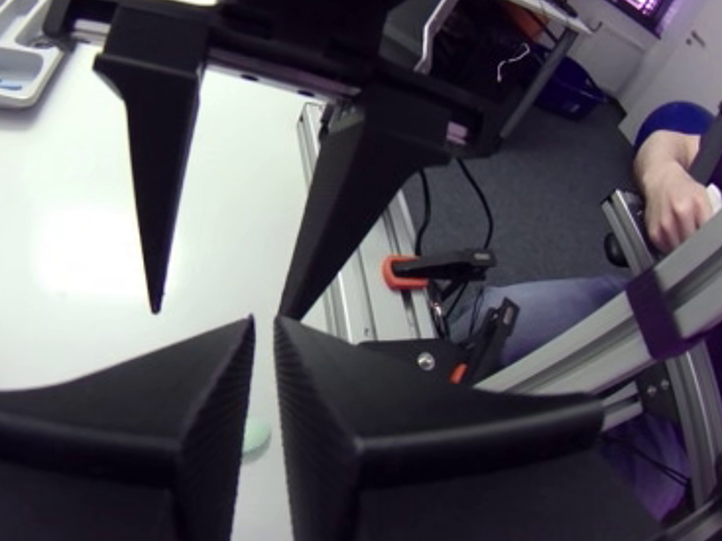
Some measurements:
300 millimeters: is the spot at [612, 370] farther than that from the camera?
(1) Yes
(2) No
2
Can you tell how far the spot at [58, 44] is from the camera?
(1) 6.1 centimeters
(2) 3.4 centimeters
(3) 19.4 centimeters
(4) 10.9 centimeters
4
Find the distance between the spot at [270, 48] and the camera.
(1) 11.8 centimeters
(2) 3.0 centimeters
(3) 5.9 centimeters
1
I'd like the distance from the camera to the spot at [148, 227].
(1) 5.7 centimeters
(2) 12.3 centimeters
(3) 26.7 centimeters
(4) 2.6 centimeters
2
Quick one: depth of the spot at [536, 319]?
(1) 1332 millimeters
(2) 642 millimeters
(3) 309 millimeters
2
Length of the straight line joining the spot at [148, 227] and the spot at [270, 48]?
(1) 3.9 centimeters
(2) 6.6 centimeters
2
